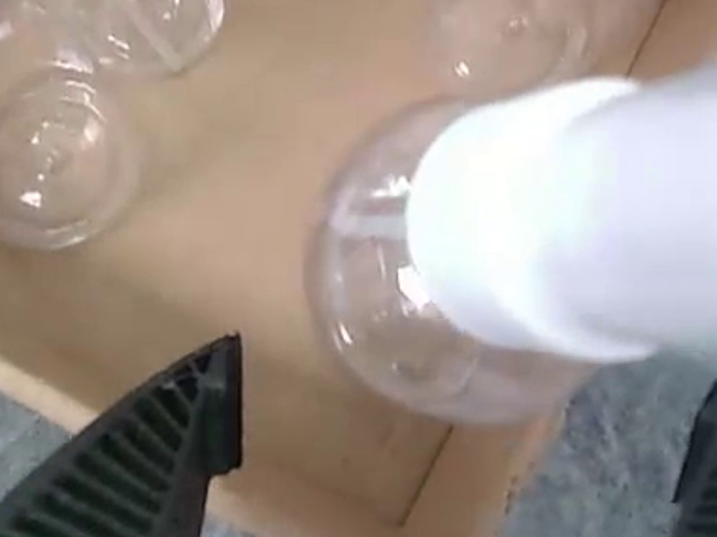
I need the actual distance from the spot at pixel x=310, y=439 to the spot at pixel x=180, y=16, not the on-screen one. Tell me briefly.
About 4.1 inches.
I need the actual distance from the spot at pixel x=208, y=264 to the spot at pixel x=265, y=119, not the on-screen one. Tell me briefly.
About 1.5 inches.
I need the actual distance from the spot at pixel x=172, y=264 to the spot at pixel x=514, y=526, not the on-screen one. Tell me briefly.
About 3.7 inches.
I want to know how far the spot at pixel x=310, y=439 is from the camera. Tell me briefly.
Its depth is about 7.4 inches.
